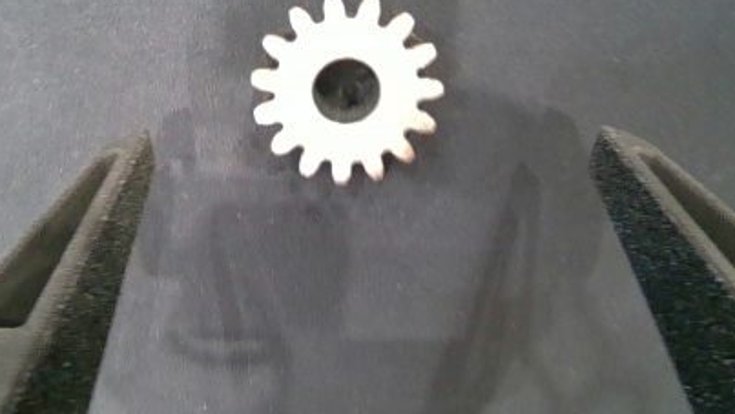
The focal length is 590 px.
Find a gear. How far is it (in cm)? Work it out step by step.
Pixel: (349, 37)
Edge pixels: (259, 89), (442, 89)
Size in the image = 442 - 259 = 183 px
True size ≈ 4.0 cm
Distance = focal length * true size / size in the image = 590 * 4.0 / 183 = 12.9 cm
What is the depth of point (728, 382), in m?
0.08
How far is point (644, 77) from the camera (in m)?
0.15
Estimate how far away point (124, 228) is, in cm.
10.7
